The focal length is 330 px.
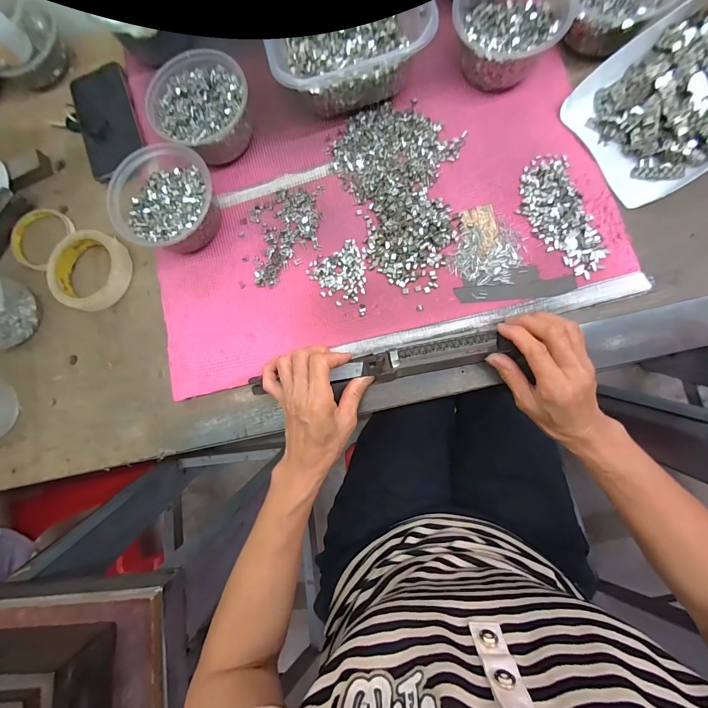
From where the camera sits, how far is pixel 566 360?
11.64 inches

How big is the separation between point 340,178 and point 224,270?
17.7 cm

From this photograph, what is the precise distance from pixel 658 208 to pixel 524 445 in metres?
0.317

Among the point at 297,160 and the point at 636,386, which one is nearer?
the point at 297,160

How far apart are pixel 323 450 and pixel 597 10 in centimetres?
54.2

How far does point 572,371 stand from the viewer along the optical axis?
29.3 centimetres

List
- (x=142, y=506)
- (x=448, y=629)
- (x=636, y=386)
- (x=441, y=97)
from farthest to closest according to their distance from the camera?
(x=636, y=386) > (x=142, y=506) > (x=441, y=97) > (x=448, y=629)

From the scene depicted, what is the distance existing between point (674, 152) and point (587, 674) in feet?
1.560

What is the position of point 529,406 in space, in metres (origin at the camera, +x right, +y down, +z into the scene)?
(0.172, 0.052, 0.325)

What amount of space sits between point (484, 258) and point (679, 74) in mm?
253

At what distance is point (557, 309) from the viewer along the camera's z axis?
0.349 m

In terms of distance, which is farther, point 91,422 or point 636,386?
point 636,386

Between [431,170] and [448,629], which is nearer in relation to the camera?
[448,629]

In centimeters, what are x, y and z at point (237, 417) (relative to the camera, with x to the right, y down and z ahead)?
(-13.5, 7.3, 38.0)

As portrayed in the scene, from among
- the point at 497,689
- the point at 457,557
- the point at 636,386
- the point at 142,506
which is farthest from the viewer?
the point at 636,386

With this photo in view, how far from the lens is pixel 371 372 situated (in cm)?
35.3

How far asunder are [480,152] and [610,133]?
0.452 feet

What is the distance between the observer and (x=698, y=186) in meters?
0.343

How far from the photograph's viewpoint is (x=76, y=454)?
399mm

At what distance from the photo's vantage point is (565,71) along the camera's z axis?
1.231 ft

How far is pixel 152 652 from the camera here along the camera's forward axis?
1.287ft

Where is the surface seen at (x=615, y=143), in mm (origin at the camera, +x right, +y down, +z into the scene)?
(288, -232, 363)

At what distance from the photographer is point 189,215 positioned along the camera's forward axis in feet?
1.185
